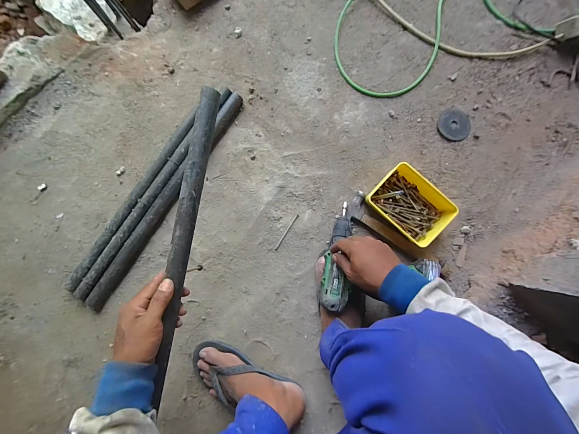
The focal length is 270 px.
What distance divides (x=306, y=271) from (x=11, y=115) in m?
0.837

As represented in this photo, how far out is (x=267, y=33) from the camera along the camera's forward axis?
0.694 metres

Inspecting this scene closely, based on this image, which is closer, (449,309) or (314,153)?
(449,309)

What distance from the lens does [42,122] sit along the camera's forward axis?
0.693 metres

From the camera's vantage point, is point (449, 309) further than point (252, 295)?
No

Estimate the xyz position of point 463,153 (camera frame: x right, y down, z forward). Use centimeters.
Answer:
(40.0, -14.7, 62.2)

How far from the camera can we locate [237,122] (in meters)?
0.676

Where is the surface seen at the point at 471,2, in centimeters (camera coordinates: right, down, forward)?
(44.6, -52.4, 66.1)

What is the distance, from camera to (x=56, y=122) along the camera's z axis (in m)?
0.692

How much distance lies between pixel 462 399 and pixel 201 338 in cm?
57.2

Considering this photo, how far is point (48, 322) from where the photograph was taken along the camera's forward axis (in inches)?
25.25

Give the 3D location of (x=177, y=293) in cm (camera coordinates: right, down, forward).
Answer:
(-16.9, 11.5, 40.7)

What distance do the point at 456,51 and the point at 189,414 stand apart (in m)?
1.045

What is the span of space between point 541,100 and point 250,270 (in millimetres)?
782

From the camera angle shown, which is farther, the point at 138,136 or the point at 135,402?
the point at 138,136

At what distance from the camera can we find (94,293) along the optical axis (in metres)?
0.612

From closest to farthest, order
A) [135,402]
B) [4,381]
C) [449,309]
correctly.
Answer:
[135,402] → [449,309] → [4,381]

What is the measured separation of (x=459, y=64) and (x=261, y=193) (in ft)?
1.858

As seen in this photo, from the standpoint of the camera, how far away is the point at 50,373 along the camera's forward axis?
1.995 feet

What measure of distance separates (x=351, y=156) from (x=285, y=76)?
26.5 cm

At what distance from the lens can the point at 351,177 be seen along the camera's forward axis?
641mm

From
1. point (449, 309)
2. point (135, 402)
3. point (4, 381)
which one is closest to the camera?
point (135, 402)

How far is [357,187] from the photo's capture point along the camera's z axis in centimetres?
63.7
